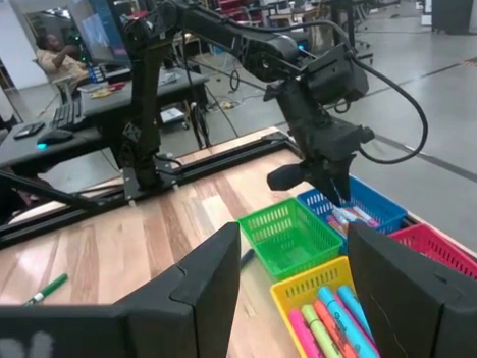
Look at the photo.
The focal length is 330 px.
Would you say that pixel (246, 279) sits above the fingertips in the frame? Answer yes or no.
No.

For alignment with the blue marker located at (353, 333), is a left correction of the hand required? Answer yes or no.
No.

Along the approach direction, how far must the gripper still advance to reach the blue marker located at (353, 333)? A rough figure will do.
7 inches.

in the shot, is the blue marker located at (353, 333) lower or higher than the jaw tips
Lower.

